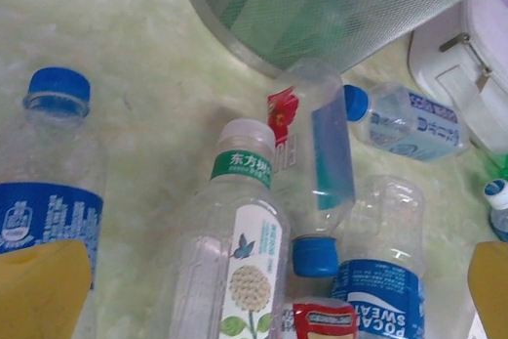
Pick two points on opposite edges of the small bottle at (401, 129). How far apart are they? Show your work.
Physical span ~ 6.3 cm
Edge pixels: (394, 152), (414, 92)
Span in pixels = sqrt((414 - 394)**2 + (152 - 92)**2) = 63 px
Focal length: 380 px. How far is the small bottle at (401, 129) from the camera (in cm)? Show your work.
Depth = focal length * physical span / span in pixels = 380 * 6.3 / 63 = 38.0 cm
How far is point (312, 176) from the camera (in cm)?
26.3
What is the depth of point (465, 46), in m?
0.450
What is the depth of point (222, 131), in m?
0.275
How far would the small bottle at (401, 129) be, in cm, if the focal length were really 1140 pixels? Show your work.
Depth = focal length * physical span / span in pixels = 1140 * 6.3 / 63 = 114.0 cm
